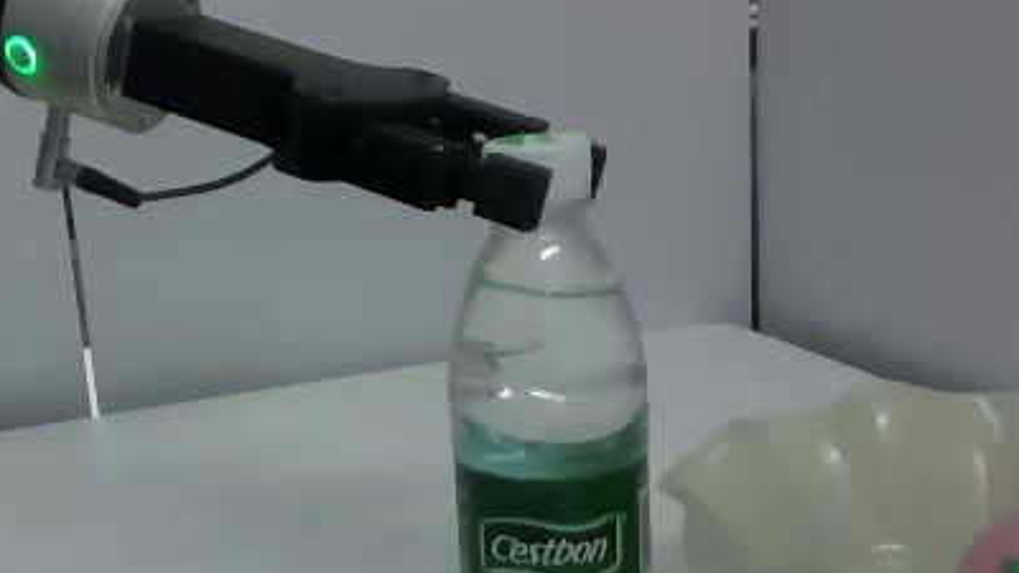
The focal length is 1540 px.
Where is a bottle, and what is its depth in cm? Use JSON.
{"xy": [548, 373], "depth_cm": 45.0}
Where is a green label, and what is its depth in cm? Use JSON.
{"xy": [554, 551], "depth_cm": 45.9}
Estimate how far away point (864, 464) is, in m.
0.564
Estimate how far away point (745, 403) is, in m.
0.775
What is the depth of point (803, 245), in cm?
88.4
